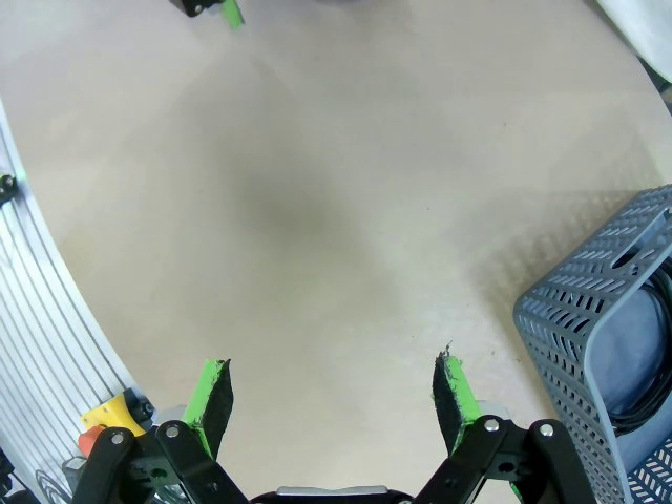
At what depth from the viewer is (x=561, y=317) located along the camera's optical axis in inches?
8.02

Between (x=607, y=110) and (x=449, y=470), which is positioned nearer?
(x=449, y=470)

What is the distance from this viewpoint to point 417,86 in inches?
10.98

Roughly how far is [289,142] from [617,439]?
43.4cm

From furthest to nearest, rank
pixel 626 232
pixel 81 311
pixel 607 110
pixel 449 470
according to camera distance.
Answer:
pixel 81 311 > pixel 607 110 > pixel 626 232 > pixel 449 470

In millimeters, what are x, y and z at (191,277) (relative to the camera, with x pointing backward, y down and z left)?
(-296, 14, 118)

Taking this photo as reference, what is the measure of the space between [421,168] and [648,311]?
0.27 m

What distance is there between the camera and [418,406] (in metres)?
0.29

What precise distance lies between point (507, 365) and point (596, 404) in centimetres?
12.8

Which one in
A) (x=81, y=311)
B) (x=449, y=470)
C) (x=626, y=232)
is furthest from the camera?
(x=81, y=311)

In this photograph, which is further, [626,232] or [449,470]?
[626,232]

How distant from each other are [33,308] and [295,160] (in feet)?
1.65

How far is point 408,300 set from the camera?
0.29m

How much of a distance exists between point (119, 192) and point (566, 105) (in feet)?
1.32

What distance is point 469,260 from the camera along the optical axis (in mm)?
286

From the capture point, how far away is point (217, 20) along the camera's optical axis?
11.06 inches

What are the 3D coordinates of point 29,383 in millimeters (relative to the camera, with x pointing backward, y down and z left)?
(-469, 210, 519)

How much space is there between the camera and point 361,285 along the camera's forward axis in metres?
0.29

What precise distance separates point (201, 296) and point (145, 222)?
0.08 m

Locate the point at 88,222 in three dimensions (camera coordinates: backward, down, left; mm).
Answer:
(-297, -35, 227)

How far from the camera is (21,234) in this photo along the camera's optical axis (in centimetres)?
45.4

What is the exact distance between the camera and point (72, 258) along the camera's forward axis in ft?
0.98
